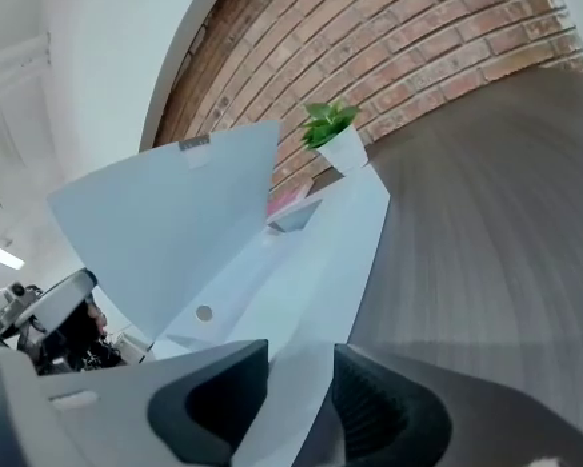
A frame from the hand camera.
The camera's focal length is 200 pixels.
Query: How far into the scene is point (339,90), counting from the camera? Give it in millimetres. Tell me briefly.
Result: It's about 503 millimeters away.
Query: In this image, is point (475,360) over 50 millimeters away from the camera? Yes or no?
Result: Yes.
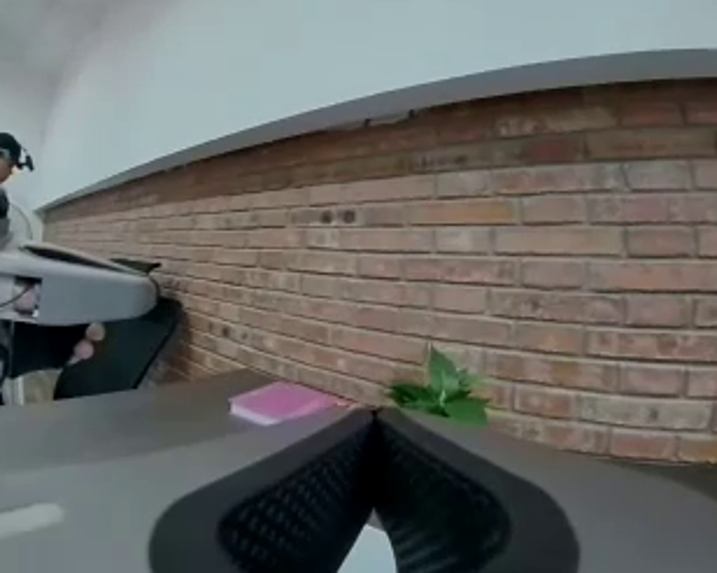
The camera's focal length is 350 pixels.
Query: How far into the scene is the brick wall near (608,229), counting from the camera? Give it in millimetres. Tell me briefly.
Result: It's about 514 millimeters away.
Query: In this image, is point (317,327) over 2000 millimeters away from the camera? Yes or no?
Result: No.
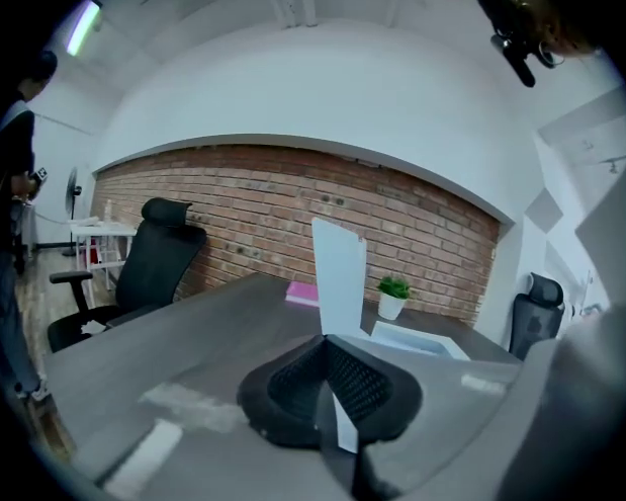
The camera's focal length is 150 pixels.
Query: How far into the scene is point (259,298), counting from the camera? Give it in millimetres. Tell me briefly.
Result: It's about 480 millimeters away.
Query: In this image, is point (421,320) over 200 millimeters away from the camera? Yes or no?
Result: Yes.
